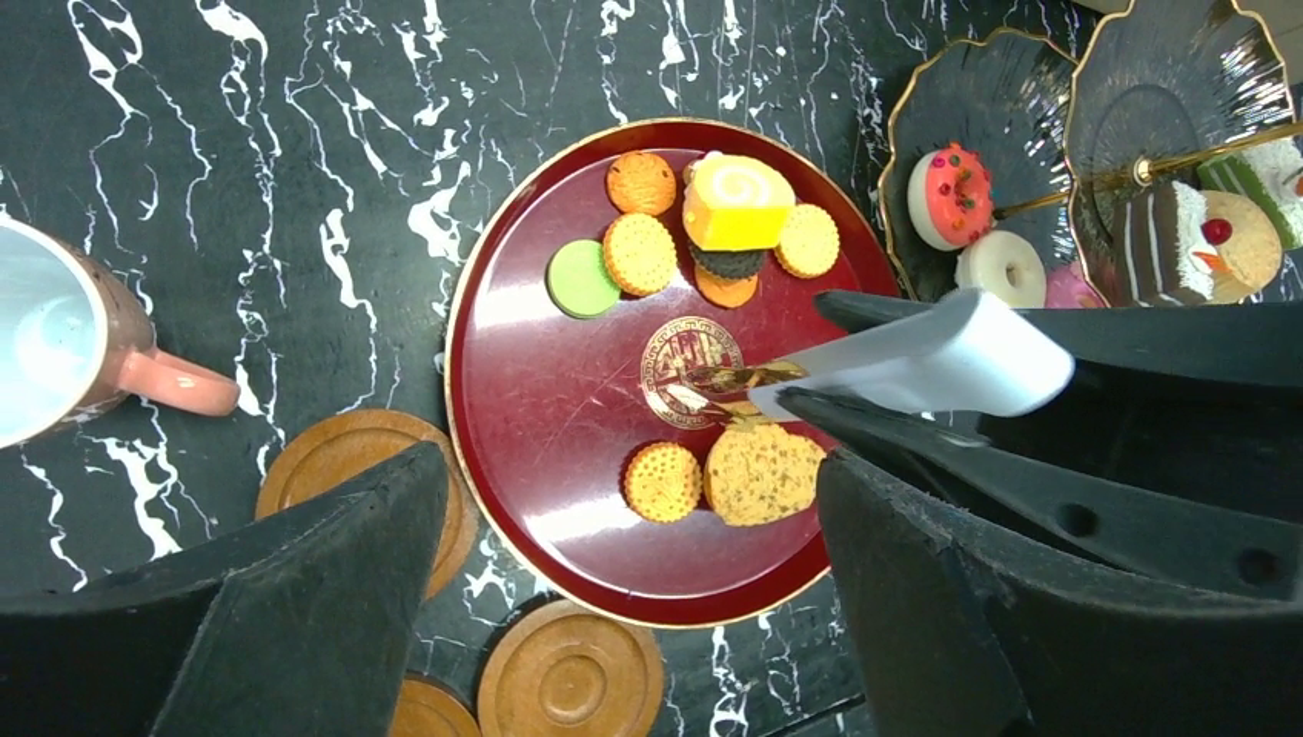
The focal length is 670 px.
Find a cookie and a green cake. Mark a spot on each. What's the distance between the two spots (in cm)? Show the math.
Cookie: pixel (639, 183), depth: about 39.6 cm
Green cake: pixel (1256, 172), depth: about 38.1 cm
Offset in the image plane: about 35.8 cm
Depth offset = 39.6 - 38.1 = 1.5 cm
Distance = sqrt(offset in the image plane^2 + depth offset^2) = sqrt(35.8^2 + 1.5^2) = 35.8 cm
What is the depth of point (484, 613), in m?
0.374
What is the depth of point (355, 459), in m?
0.344
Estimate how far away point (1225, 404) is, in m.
0.161
